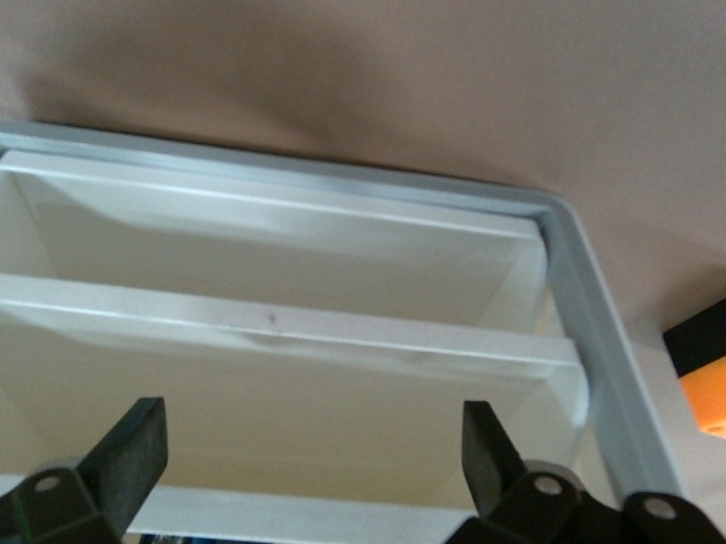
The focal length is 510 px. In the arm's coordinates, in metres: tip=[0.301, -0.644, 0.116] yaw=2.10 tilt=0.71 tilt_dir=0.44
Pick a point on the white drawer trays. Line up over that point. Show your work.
White drawer trays: pixel (262, 325)
Going straight down, the gripper lands at: (322, 345)
Error right in the image ≈ -0.021 m
Error up in the image ≈ 0.009 m
Image right, in the arm's axes = (cos(yaw), sin(yaw)) = (cos(2.10), sin(2.10)) = (-0.505, 0.863)
Image up, in the arm's axes = (-sin(yaw), cos(yaw)) = (-0.863, -0.505)
Move = error right × image right + error up × image up = -0.021 × (-0.505, 0.863) + 0.009 × (-0.863, -0.505) = (0.003, -0.023) m
Goal = tip + move = (0.301, -0.644) + (0.003, -0.023) = (0.304, -0.667) m
Distance to move = √(0.003² + (-0.023)²) = 0.023 m
Lined up before moving (within 0.02 m)? 0.023 ≥ 0.02, so no
